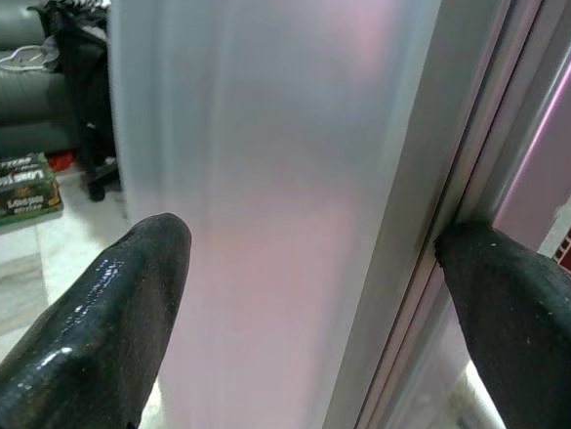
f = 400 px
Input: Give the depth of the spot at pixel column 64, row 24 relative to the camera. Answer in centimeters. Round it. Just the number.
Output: 102
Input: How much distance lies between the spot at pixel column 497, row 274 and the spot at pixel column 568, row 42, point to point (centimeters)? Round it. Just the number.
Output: 5
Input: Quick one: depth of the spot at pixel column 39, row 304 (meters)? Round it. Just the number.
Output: 0.99
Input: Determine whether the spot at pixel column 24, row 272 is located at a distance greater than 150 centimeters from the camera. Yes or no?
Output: no
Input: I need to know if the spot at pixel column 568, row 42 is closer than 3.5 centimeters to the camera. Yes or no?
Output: no
